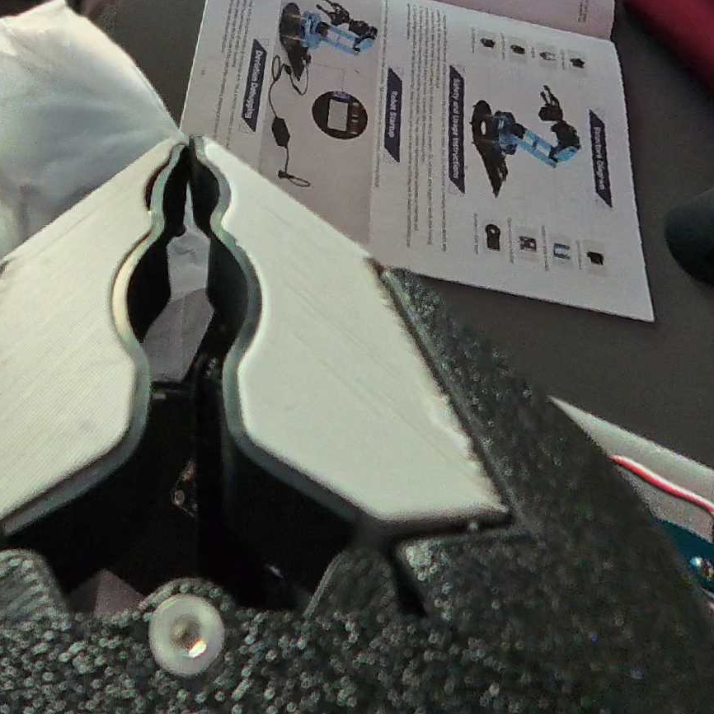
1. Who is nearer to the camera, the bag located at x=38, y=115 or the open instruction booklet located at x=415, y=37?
the bag
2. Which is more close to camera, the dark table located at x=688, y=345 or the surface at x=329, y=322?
the surface at x=329, y=322
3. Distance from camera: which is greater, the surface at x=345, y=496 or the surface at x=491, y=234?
the surface at x=491, y=234
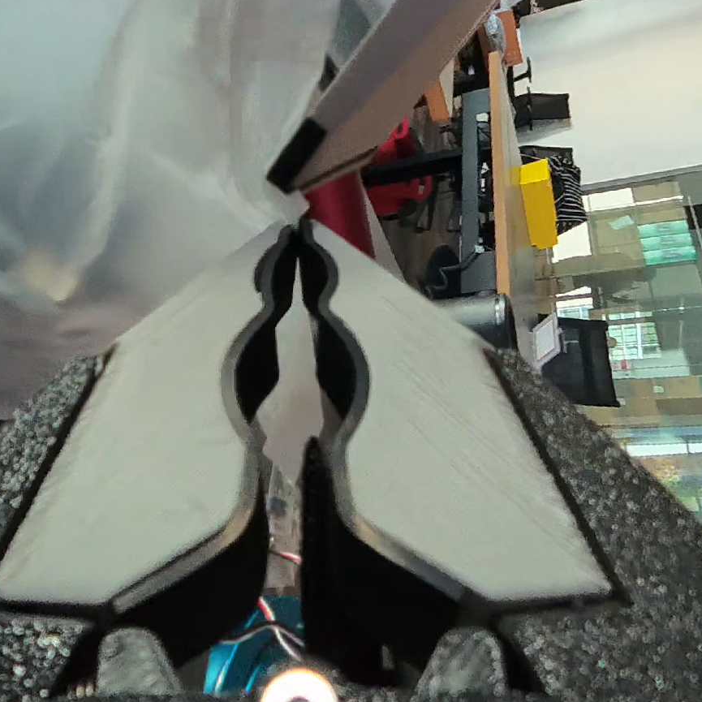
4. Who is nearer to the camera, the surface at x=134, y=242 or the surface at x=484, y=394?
the surface at x=484, y=394
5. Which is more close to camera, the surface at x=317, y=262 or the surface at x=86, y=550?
the surface at x=86, y=550
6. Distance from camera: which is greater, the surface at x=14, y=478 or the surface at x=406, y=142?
the surface at x=406, y=142
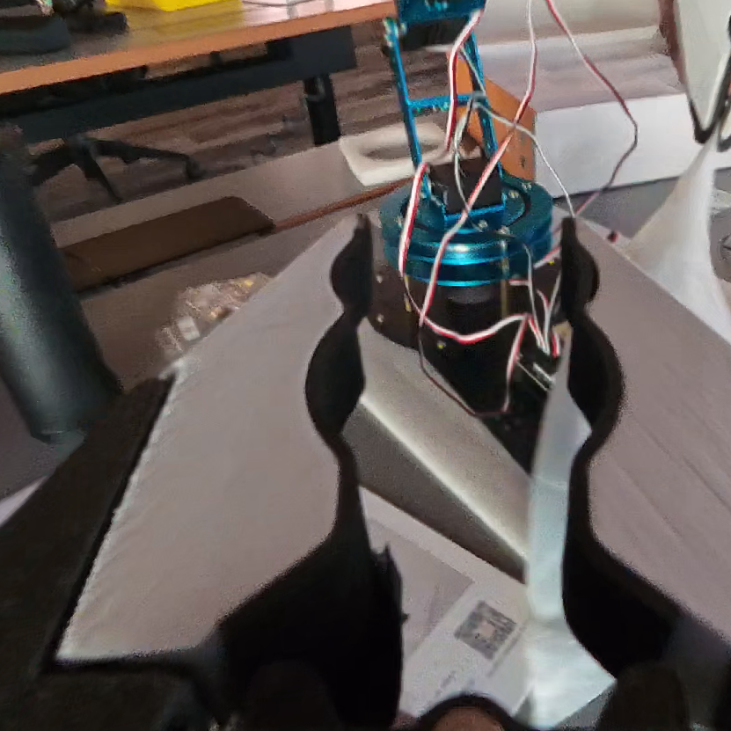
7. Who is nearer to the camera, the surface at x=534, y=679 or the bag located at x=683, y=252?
the bag located at x=683, y=252
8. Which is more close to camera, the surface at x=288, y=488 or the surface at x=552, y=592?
the surface at x=288, y=488
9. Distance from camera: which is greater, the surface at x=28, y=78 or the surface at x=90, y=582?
the surface at x=28, y=78
